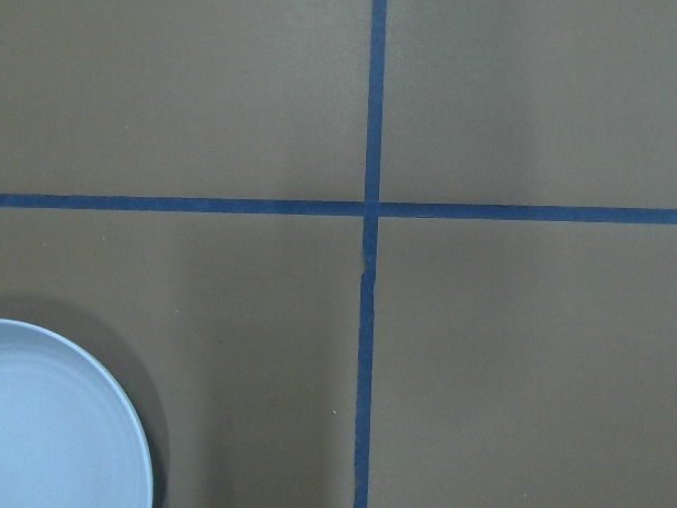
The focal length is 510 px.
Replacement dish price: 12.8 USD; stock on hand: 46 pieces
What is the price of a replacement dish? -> A replacement dish costs 12.8 USD.
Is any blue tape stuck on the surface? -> Yes, there is.
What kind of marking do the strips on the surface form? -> A cross of straight lines
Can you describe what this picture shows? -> A brownish-grey surface is divided by crossing strips of blue tape, with part of a pale round dish at the lower left.
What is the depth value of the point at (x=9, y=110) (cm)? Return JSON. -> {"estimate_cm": 38.3}
